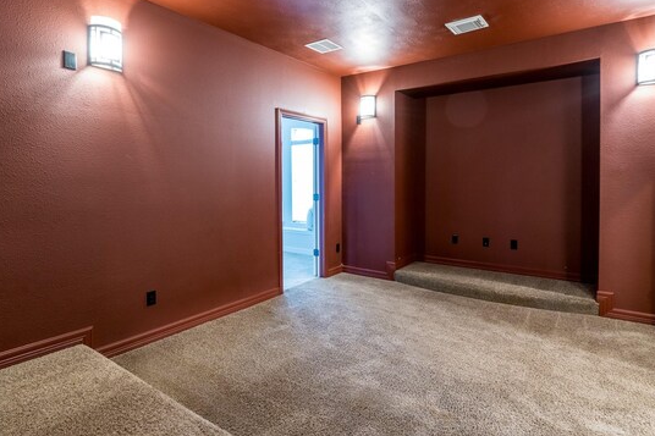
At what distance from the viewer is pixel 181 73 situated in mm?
3255

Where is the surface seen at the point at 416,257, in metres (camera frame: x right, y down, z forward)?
(1.24, 0.54, 5.30)

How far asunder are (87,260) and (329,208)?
9.22 ft

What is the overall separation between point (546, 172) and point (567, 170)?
0.21 meters

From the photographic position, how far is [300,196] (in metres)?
6.86

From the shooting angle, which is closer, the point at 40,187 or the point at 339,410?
the point at 339,410

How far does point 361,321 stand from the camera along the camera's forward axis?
349 centimetres

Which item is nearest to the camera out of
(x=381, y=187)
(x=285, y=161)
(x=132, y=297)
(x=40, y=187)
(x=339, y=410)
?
(x=339, y=410)

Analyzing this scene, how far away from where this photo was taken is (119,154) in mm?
2893

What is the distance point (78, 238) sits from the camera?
8.90 ft

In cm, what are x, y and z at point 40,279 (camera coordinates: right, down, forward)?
(-182, 39, 256)

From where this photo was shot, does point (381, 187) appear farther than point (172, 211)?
Yes

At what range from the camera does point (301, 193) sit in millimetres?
6842

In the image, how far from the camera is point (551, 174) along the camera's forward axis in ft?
14.3

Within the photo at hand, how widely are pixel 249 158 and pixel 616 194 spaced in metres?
3.47

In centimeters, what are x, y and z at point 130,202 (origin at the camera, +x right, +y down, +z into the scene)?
(-148, -12, 297)

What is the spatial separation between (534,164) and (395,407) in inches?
140

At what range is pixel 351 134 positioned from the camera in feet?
16.6

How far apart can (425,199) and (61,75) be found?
420cm

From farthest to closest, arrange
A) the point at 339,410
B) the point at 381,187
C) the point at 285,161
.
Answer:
the point at 285,161, the point at 381,187, the point at 339,410

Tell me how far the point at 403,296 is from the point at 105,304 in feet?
9.19

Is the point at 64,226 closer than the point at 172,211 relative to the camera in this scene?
Yes

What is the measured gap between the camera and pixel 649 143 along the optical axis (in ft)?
10.4
